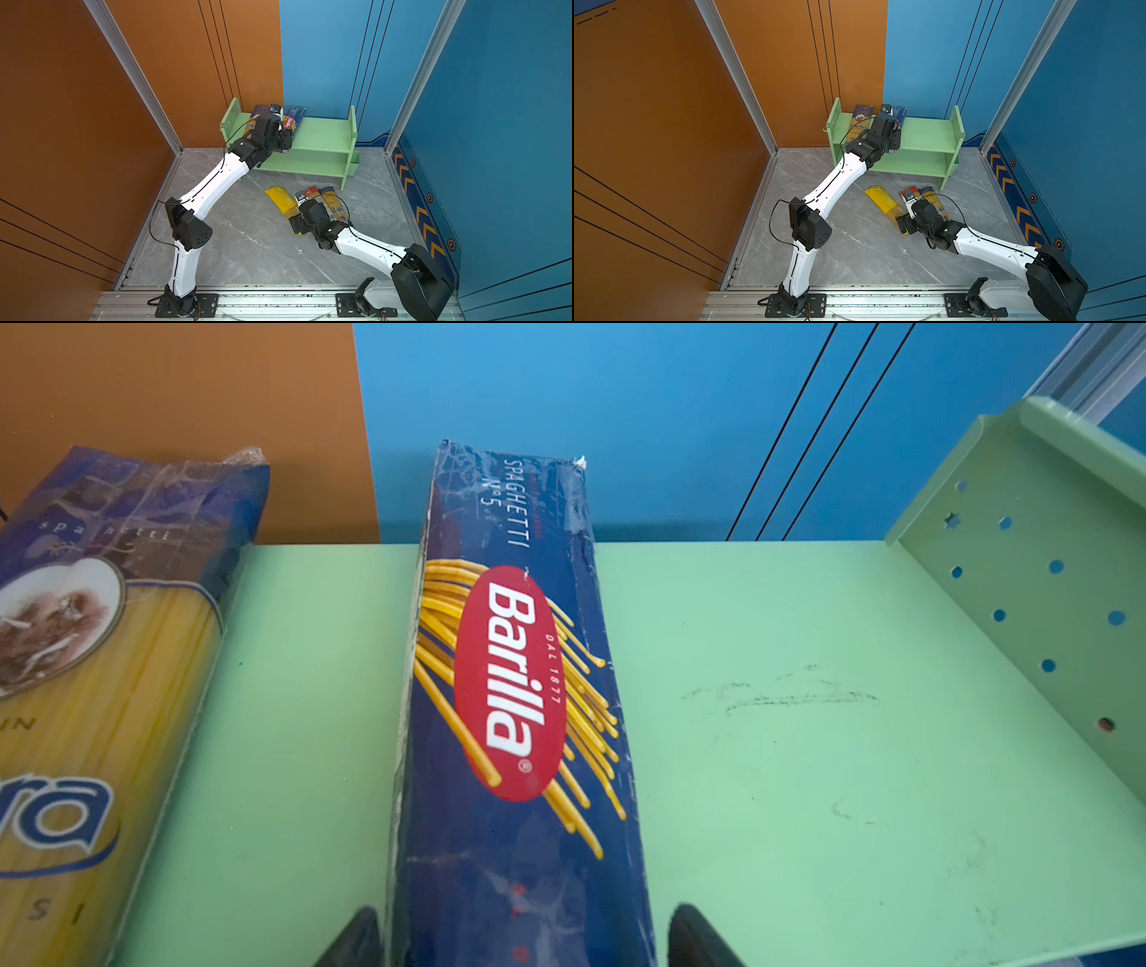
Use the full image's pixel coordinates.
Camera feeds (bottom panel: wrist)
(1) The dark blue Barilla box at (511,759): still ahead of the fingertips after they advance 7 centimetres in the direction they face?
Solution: No
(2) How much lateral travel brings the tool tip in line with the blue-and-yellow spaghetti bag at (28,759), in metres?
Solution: left: 0.13
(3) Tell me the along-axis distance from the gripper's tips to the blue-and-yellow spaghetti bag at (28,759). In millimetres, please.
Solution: 39
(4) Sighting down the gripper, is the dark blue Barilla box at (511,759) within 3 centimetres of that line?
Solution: Yes
